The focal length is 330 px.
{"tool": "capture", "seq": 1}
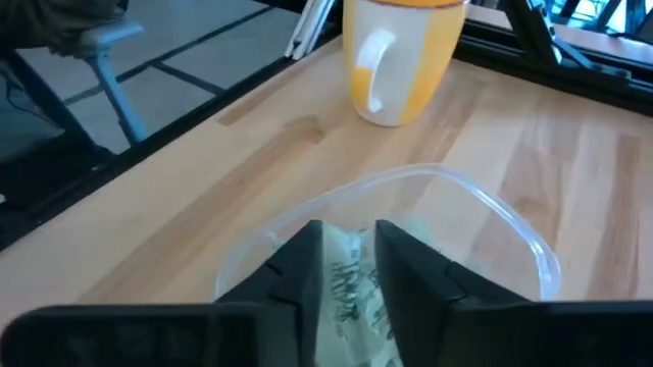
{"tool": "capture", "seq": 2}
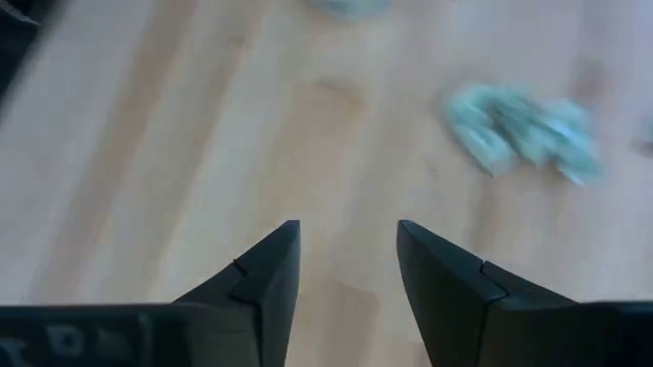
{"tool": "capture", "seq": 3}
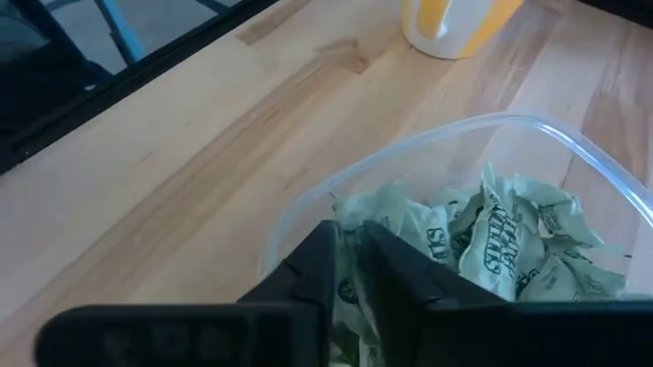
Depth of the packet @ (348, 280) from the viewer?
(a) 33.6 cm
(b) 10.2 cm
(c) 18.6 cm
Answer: b
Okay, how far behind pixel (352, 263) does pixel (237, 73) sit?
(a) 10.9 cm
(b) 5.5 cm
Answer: a
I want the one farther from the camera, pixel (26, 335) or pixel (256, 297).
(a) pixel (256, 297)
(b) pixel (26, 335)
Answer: b
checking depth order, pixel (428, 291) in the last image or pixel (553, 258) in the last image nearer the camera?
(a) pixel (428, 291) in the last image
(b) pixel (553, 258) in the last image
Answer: a
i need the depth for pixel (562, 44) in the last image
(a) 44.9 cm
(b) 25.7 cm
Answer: b
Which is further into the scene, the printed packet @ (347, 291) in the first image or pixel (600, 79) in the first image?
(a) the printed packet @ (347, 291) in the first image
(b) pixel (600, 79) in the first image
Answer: b
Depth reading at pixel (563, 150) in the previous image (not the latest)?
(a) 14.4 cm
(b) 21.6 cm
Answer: b
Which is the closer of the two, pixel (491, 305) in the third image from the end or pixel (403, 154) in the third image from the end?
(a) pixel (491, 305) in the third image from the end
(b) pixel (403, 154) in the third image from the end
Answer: a
